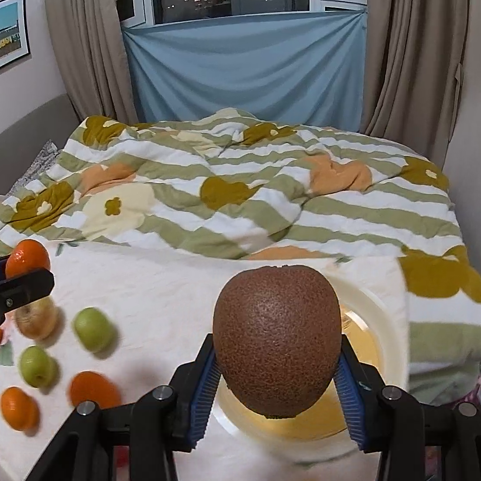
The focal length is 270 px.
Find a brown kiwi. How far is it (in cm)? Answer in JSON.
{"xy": [277, 341], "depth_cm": 8.8}
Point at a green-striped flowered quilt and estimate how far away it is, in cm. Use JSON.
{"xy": [257, 195], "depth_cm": 65.6}
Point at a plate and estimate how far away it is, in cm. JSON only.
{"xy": [379, 321], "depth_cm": 26.7}
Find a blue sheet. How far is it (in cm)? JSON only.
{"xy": [248, 64], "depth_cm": 106.6}
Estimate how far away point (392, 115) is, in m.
1.007
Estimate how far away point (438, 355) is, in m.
0.401
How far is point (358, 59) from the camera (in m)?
0.953
